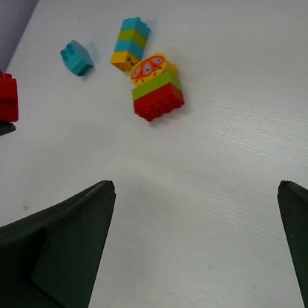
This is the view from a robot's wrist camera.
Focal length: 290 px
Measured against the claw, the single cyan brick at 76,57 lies left.
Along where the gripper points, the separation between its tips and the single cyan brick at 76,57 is 0.35 metres.
